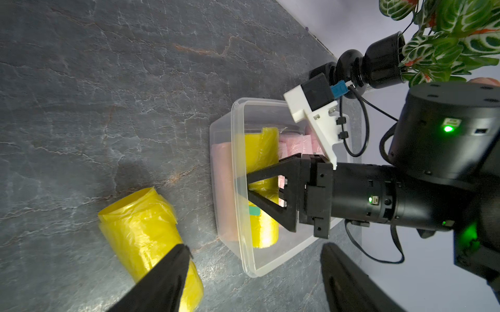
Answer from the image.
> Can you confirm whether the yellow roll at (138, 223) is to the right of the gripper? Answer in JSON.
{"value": false}
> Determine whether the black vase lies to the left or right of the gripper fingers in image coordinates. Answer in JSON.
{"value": "right"}
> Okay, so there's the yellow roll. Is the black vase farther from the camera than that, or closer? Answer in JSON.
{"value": "farther"}
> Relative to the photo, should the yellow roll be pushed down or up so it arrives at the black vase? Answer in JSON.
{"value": "up"}
